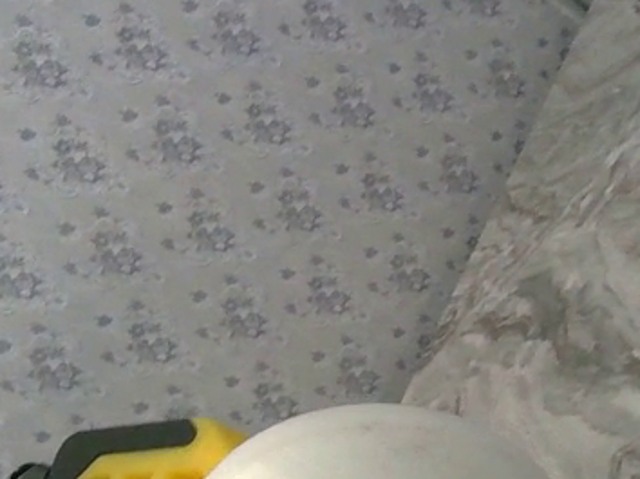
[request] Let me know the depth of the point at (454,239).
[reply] 73.4 centimetres
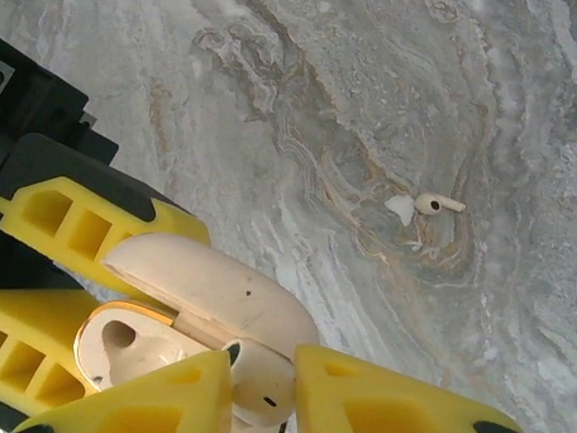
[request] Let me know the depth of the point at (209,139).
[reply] 38.3 centimetres
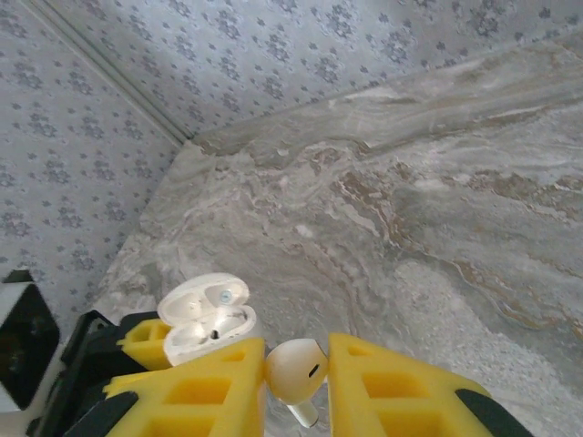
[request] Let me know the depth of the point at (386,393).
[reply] 7.2 centimetres
